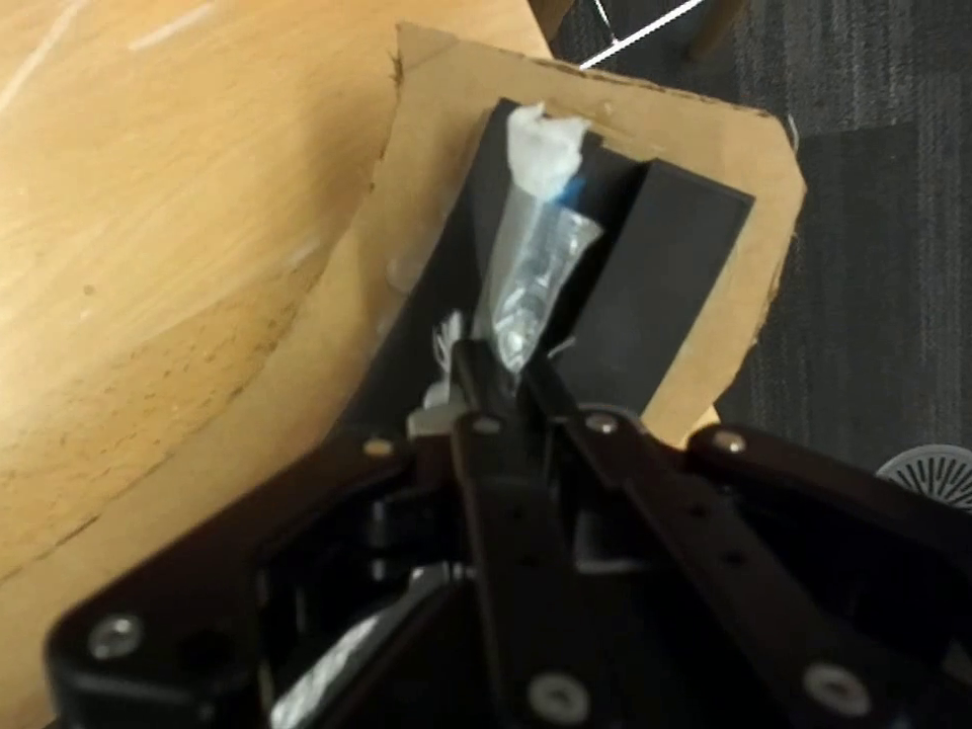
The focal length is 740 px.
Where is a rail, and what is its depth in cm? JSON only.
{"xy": [663, 272], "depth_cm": 19.6}
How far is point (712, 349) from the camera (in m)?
0.220
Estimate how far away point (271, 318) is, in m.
0.282
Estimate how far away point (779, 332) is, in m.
1.191
